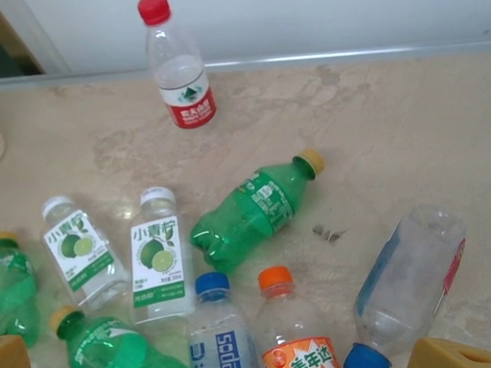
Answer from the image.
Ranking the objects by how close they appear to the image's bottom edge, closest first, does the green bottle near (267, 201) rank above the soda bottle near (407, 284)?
no

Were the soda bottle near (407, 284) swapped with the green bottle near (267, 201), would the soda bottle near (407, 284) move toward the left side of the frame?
yes

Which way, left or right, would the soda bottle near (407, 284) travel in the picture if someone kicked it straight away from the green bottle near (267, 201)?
right

